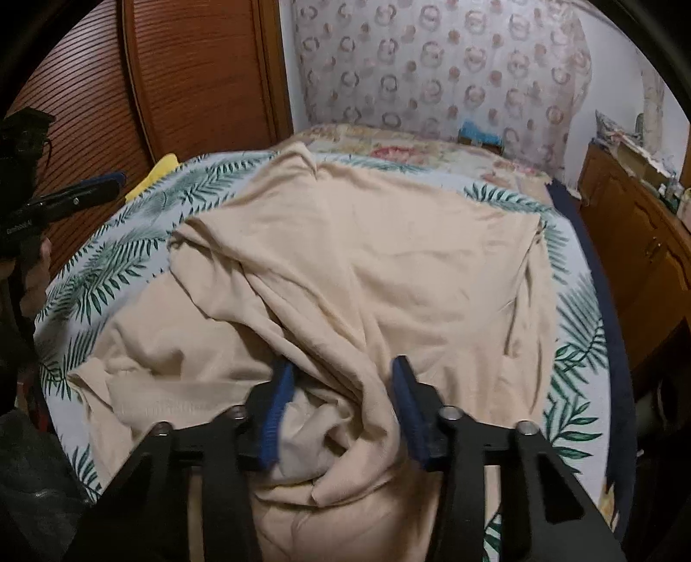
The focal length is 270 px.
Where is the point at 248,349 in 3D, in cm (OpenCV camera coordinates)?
(-4.4, 2.4, 12.4)

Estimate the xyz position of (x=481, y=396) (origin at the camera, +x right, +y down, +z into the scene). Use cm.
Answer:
(6.3, 4.4, 10.8)

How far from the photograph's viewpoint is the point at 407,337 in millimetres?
129

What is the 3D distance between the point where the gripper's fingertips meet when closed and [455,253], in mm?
105

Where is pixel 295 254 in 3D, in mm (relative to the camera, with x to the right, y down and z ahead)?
(-25, -24, 145)

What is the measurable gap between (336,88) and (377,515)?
2367 mm

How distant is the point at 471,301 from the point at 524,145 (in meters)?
2.087

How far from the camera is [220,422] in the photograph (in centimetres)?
7.0

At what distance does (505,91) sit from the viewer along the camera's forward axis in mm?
1224

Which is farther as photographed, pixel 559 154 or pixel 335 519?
pixel 559 154

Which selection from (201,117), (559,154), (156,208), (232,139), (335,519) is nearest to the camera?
(335,519)

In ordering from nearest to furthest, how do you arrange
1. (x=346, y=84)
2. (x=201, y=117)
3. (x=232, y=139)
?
(x=201, y=117), (x=232, y=139), (x=346, y=84)

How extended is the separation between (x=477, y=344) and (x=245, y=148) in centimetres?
131.7

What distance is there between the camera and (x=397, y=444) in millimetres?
91

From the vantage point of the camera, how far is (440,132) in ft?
5.517

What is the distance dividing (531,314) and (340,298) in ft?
0.383

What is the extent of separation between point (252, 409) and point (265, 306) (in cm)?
5.7

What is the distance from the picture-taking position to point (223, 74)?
0.779 metres

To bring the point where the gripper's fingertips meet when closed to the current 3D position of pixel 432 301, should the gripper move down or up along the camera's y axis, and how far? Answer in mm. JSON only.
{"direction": "up", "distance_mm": 35}

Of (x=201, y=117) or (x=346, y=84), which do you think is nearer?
(x=201, y=117)

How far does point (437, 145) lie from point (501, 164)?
35.8 cm

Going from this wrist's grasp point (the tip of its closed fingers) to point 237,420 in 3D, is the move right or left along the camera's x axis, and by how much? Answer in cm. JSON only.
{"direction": "left", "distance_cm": 3.2}

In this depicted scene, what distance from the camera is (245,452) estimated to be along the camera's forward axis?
2.49 inches

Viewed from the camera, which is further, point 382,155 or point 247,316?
point 382,155

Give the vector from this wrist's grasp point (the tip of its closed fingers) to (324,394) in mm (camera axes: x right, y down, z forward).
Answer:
(-8, 3, -20)

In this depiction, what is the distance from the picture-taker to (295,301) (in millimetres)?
128

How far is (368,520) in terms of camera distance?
0.263ft
